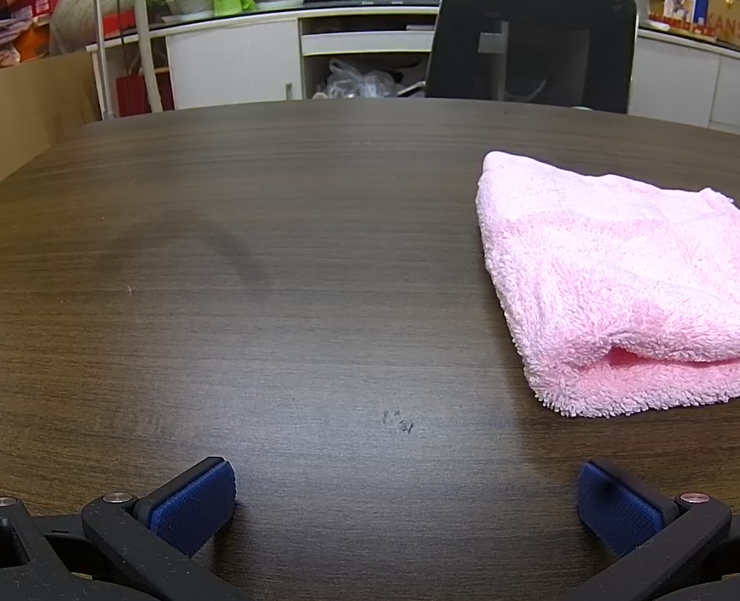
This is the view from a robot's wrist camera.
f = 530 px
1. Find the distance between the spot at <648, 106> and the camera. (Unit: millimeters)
1317 mm.
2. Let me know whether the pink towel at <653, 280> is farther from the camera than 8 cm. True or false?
True.
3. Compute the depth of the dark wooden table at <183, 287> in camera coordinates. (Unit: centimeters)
23.7 cm.
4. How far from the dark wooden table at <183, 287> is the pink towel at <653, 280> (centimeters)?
20.1 cm.
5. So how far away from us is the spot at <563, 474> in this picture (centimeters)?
14.5 cm.
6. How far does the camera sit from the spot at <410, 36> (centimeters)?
131.6 cm.
